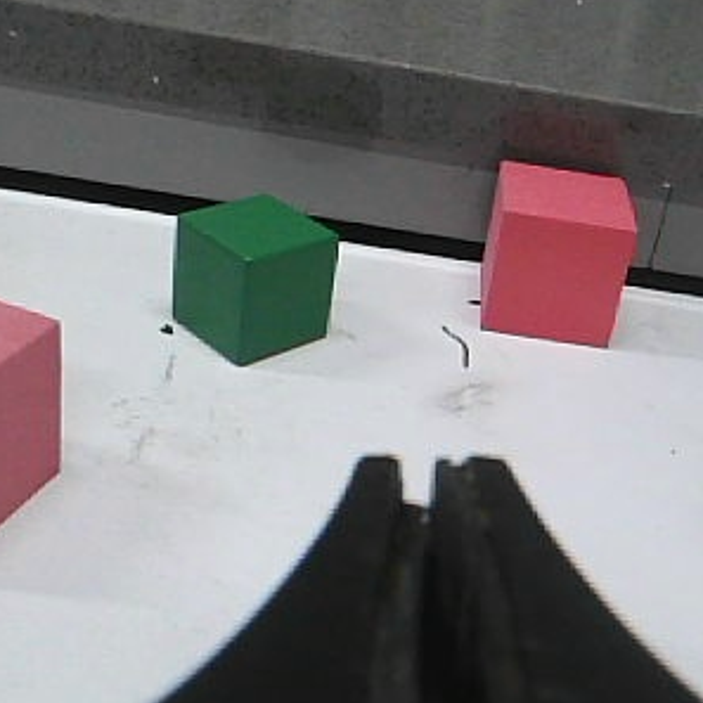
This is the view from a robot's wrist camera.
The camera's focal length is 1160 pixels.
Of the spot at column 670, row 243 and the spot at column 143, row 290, the spot at column 143, row 290 is lower.
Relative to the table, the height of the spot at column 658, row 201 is 4.6 cm.
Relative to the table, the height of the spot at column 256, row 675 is 19.5 cm.
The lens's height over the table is 25.5 cm.
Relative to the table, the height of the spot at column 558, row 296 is 2.3 cm.
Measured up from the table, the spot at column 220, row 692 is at 19.6 cm.
